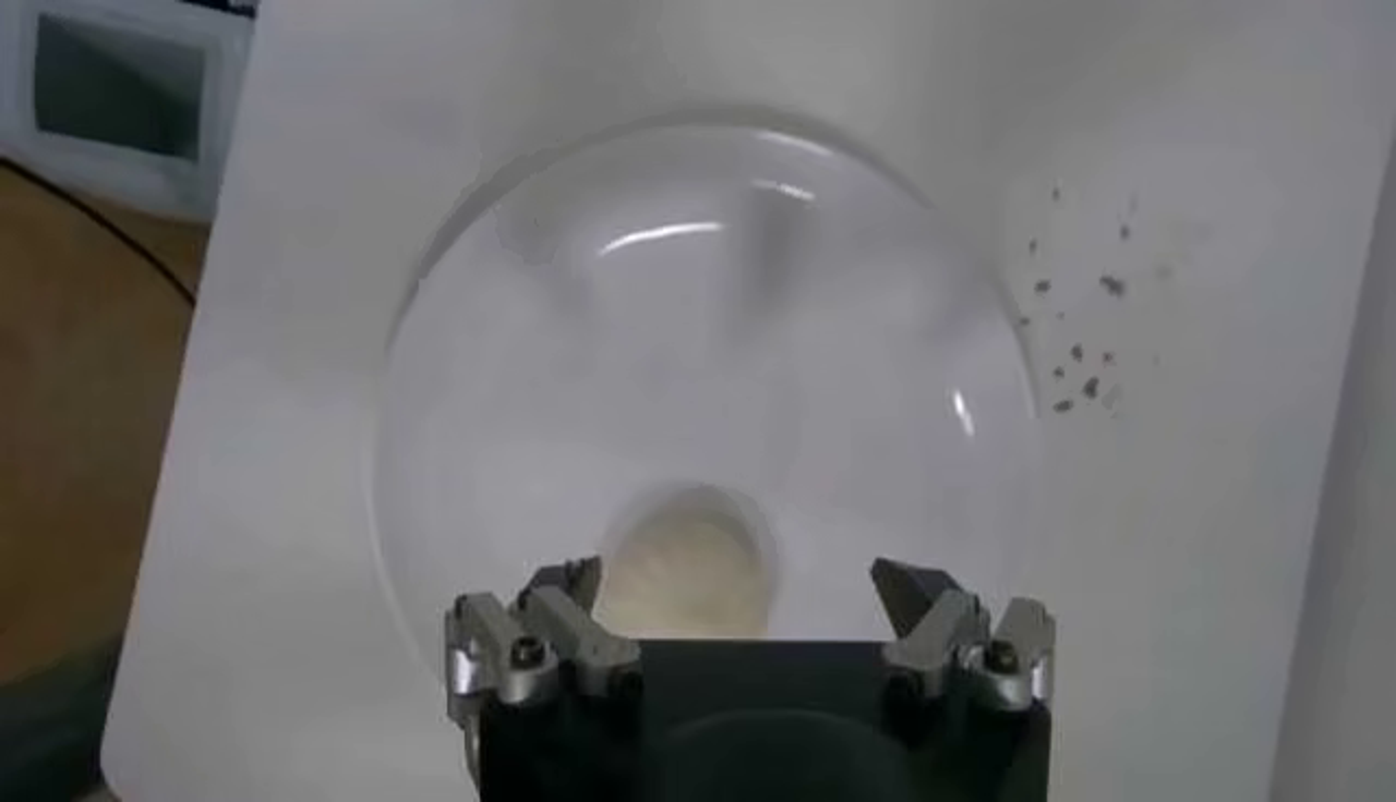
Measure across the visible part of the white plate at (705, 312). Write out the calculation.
Physical size: about 30.6 cm
Opposite edges: (385, 397), (1024, 372)
Apparent size = sqrt((1024 - 385)^2 + (397 - 372)^2) = 639 px
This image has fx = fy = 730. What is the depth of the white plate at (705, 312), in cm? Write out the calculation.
Distance = focal length * physical size / apparent size = 730 * 30.6 / 639 = 35.0 cm
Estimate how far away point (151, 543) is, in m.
0.327
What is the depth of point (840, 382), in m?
0.365
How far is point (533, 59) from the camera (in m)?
0.347
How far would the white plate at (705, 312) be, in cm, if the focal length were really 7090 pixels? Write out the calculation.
Distance = focal length * physical size / apparent size = 7090 * 30.6 / 639 = 339.5 cm
